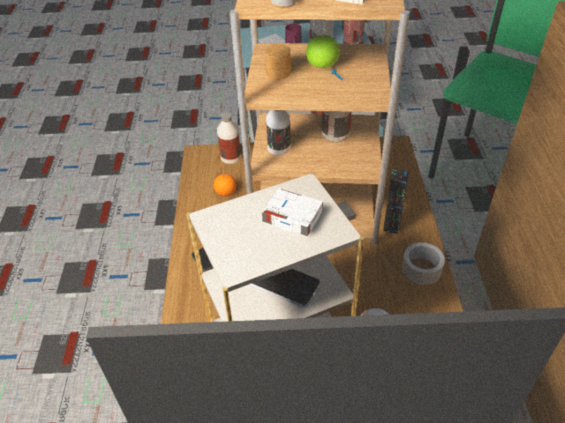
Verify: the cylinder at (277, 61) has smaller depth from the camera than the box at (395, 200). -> Yes
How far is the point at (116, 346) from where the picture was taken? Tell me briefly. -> About 0.89 meters from the camera.
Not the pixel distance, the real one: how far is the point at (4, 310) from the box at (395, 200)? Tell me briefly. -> I get 1.58 meters.
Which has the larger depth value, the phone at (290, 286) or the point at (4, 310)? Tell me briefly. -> The point at (4, 310) is further away.
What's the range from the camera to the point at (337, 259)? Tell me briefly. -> 1.49 meters.
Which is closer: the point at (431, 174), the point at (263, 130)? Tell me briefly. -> The point at (263, 130) is the nearer one.
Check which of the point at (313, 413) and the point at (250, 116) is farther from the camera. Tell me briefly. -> The point at (250, 116).
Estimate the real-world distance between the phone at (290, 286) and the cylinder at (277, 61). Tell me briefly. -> Somewhere around 0.50 meters.
